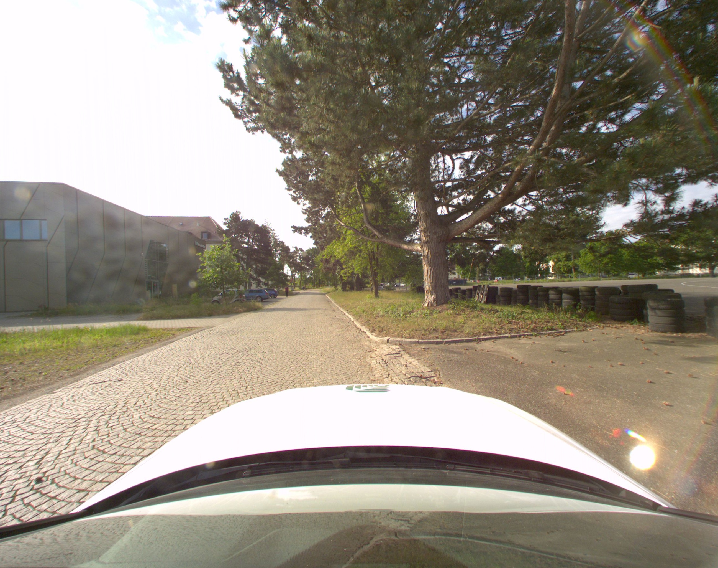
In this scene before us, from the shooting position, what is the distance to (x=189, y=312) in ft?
51.1

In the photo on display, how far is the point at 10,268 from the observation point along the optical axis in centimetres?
2061

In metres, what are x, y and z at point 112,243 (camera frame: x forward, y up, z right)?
(26.33, 3.72, -24.64)

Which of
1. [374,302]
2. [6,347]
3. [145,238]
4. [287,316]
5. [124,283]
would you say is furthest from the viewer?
[145,238]

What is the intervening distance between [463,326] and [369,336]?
2649 mm

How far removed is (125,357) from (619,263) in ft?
342

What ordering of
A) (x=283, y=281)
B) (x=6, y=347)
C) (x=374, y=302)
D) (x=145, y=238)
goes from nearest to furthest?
(x=6, y=347), (x=374, y=302), (x=145, y=238), (x=283, y=281)

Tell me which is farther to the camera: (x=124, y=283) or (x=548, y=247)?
(x=124, y=283)

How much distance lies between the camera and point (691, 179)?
3998 millimetres

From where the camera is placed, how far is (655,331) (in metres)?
6.83

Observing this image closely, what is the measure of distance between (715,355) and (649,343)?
101 cm

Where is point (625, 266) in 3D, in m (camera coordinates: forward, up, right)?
(75.61, 4.49, 73.74)

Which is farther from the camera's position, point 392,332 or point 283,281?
point 283,281

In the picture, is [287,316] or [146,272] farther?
[146,272]

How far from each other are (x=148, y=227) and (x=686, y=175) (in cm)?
4181

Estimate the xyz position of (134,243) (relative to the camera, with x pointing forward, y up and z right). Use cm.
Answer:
(2927, 419, -2505)

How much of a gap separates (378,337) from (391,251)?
59.7 feet

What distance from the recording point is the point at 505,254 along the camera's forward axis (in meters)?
14.6

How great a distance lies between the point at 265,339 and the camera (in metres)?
7.86

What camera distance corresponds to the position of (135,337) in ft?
30.2

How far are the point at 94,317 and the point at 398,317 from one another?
19167mm

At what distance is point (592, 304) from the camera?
10359 mm

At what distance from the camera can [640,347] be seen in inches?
212
